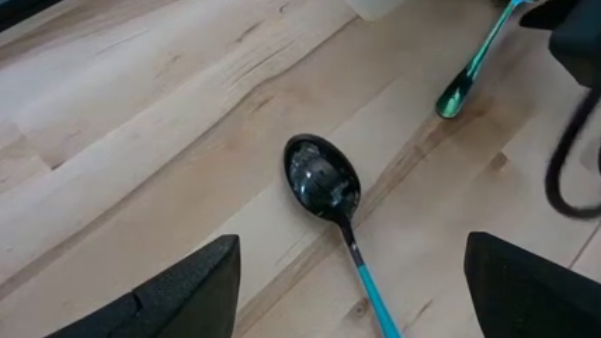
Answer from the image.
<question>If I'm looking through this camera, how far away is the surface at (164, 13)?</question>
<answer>about 31.3 centimetres</answer>
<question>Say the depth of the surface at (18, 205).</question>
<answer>about 25.5 centimetres</answer>
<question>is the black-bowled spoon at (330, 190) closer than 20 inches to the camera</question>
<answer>yep</answer>
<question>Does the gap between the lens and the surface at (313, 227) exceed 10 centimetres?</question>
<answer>yep</answer>
